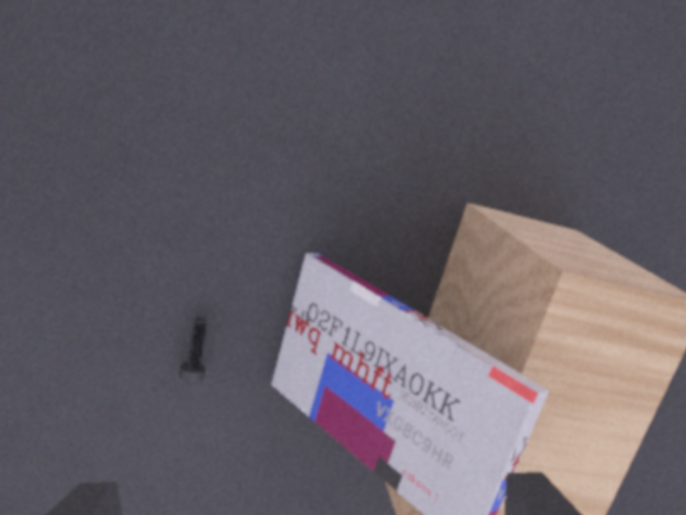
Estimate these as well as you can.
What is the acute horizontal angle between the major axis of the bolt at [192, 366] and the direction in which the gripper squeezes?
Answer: 76°
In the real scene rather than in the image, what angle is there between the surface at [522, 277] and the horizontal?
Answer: 90°
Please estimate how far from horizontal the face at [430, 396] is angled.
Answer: 58°
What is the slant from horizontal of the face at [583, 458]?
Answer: 0°
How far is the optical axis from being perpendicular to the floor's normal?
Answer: 70°
